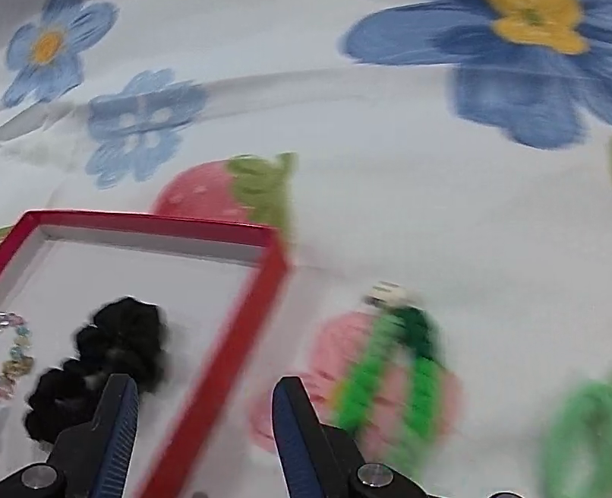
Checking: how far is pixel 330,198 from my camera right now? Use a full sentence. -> Relative to the camera, pixel 330,198 sits at a depth of 24.0 cm.
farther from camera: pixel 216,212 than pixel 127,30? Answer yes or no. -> No.
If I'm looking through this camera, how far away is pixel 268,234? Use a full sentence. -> The camera is separated from pixel 268,234 by 21.5 cm.
